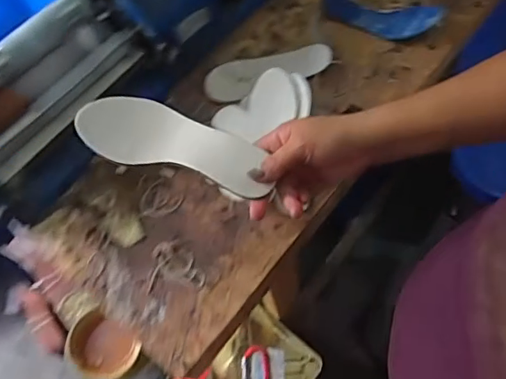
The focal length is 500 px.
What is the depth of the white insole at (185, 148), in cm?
51.2
